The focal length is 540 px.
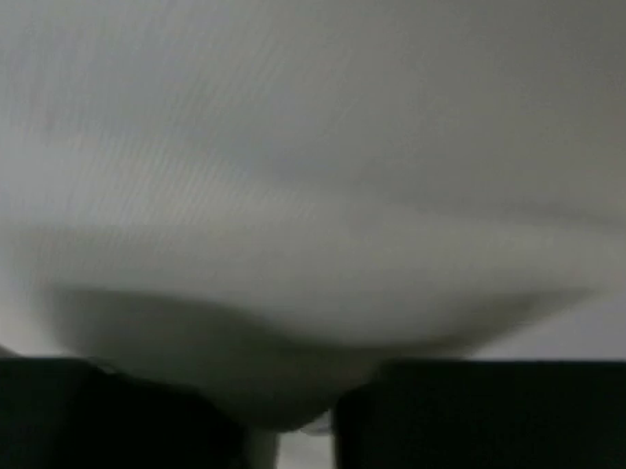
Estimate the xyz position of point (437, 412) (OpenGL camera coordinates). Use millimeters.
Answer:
(7, -10, -32)

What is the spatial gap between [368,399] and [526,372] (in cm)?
1.4

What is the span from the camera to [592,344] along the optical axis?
178mm

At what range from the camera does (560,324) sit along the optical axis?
18.0 centimetres

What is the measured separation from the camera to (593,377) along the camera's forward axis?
33 mm

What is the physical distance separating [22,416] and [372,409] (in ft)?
0.079

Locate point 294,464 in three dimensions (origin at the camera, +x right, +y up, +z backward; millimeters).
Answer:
(-9, -112, -269)

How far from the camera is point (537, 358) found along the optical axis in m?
0.189

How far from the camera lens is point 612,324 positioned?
0.172m

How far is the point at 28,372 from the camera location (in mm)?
35

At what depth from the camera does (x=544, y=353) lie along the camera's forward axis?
187 mm

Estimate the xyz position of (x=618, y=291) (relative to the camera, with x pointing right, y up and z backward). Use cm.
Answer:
(9.6, -1.8, -16.7)

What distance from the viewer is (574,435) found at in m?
0.031

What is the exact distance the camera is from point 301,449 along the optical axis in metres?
0.264
